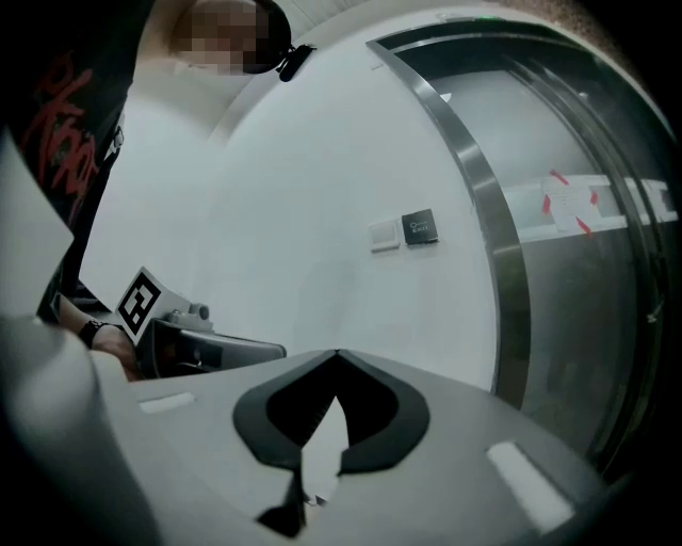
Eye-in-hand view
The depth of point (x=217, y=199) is 41.3 inches.
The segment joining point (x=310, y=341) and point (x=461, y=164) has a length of 27.8 inches.
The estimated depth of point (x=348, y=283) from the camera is 19.3 inches.
